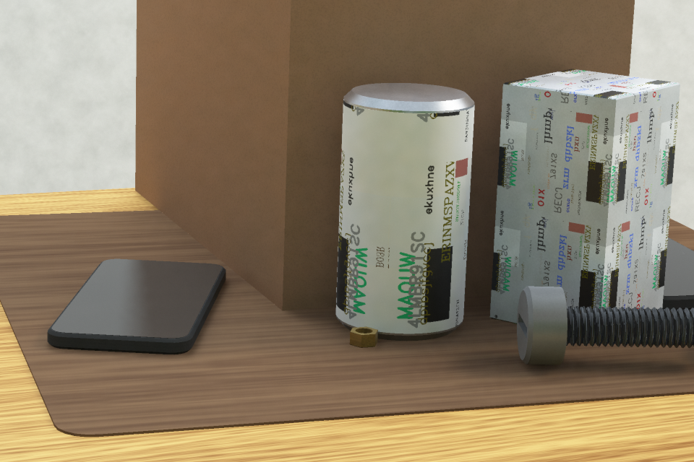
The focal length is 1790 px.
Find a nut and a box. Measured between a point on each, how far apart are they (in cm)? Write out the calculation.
Nut: pixel (363, 337), depth ≈ 88.5 cm
Box: pixel (584, 189), depth ≈ 89.8 cm
Difference across the image ≈ 13.3 cm
Depth difference = 89.8 - 88.5 = 1.3 cm
Straight-line distance = √(difference across the image² + depth difference²) = √(13.3² + 1.3²) = 13.4 cm
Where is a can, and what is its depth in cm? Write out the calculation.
Position in the image: (404, 209)
Opposite edges: (396, 340), (410, 83)
Apparent span = √((410 - 396)² + (340 - 83)²) = 257 px
Real span ≈ 13.2 cm
Depth = focal length × real span / apparent span = 1790 × 13.2 / 257 = 91.9 cm
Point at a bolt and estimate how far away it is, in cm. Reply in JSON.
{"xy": [592, 326], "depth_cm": 86.3}
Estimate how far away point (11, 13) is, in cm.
422.4
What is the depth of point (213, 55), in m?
1.03
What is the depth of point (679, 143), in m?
4.37
